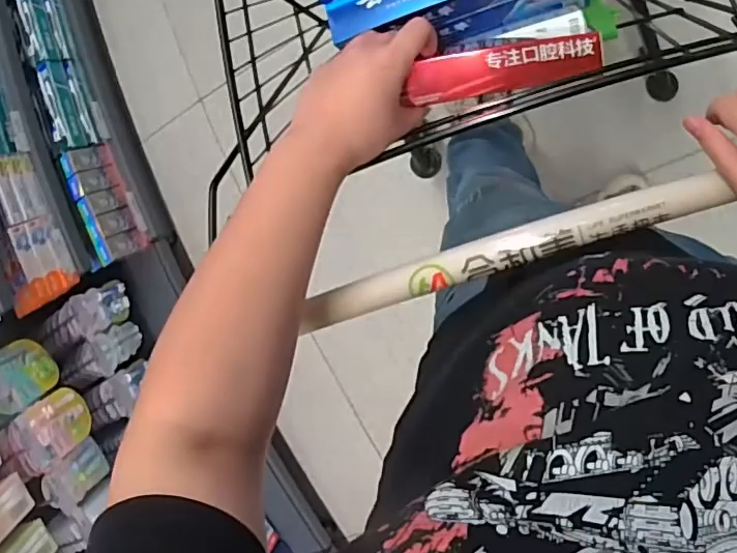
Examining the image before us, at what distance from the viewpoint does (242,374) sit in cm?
37.3

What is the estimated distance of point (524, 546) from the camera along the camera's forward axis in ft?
0.709

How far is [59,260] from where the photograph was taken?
4.108ft

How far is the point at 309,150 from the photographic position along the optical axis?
16.83 inches

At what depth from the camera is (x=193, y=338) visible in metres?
0.363

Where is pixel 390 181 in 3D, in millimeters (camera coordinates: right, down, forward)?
(42, -196, 1315)

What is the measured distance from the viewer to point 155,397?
1.142 ft

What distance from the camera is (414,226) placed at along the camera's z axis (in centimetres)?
129.4

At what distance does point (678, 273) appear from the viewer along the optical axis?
1.129 ft

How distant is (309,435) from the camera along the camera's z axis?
159.2 centimetres
